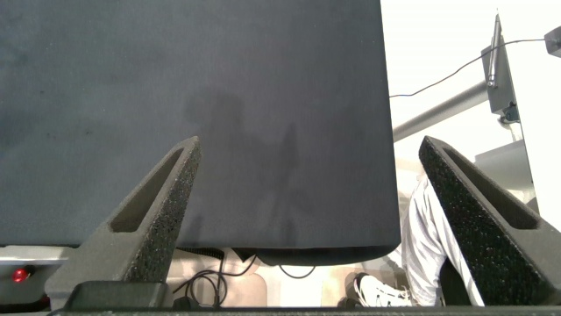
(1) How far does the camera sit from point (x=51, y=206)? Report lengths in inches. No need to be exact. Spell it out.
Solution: Ten inches.
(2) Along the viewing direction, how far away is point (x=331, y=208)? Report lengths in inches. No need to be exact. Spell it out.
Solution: Fourteen inches.
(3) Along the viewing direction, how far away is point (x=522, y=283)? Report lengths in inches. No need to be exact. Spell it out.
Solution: Three inches.
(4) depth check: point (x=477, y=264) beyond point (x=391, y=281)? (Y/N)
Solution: N.
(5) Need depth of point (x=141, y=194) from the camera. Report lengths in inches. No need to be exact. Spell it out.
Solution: Three inches.
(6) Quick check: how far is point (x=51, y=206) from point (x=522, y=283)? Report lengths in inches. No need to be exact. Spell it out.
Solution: Thirteen inches.
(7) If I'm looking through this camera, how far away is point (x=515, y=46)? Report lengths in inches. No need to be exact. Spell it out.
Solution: Twenty-three inches.
